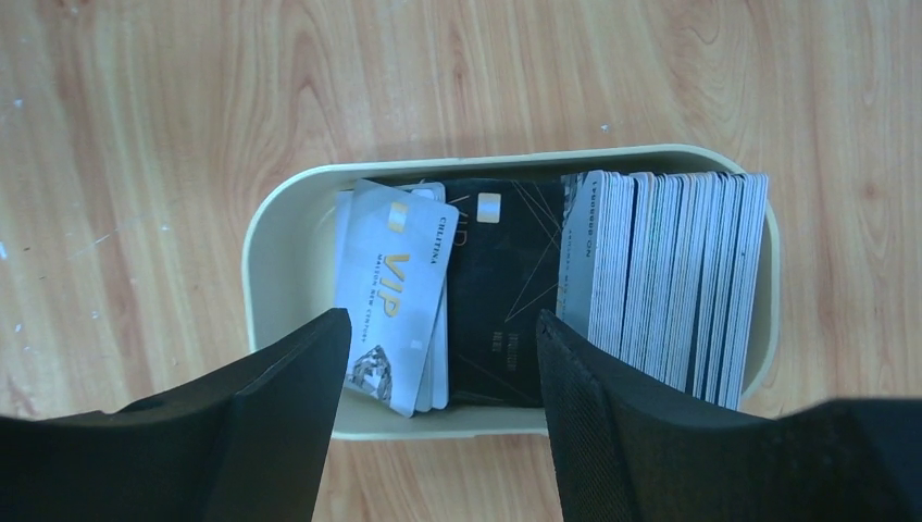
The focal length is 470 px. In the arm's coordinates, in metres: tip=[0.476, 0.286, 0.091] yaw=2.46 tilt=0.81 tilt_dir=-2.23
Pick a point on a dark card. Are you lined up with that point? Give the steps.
Dark card: pixel (503, 263)
Spot straight below the gripper: (442, 306)
Gap right in the image ≈ 0.023 m
Gap up in the image ≈ 0.016 m
Image right, in the arm's axes = (cos(yaw), sin(yaw)) = (cos(2.46), sin(2.46)) = (-0.777, 0.630)
Image up, in the arm's axes = (-sin(yaw), cos(yaw)) = (-0.630, -0.777)
Move = gap right × image right + gap up × image up = 0.023 × (-0.777, 0.630) + 0.016 × (-0.630, -0.777) = (-0.028, 0.002) m
New position = tip + move = (0.476, 0.286) + (-0.028, 0.002) = (0.448, 0.288) m
Length of the move = √((-0.028)² + 0.002²) = 0.028 m
Lined up (within 0.02 m)? 0.028 ≥ 0.02, so no
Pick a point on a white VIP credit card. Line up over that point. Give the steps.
White VIP credit card: pixel (401, 227)
Spot straight below the gripper: (442, 306)
Gap right in the image ≈ -0.016 m
Gap up in the image ≈ 0.029 m
Image right, in the arm's axes = (cos(yaw), sin(yaw)) = (cos(2.46), sin(2.46)) = (-0.777, 0.630)
Image up, in the arm's axes = (-sin(yaw), cos(yaw)) = (-0.630, -0.777)
Move = gap right × image right + gap up × image up = -0.016 × (-0.777, 0.630) + 0.029 × (-0.630, -0.777) = (-0.006, -0.033) m
New position = tip + move = (0.476, 0.286) + (-0.006, -0.033) = (0.470, 0.253) m
Length of the move = √((-0.006)² + (-0.033)²) = 0.034 m
Lined up to begin with (within 0.02 m)? 0.034 ≥ 0.02, so no
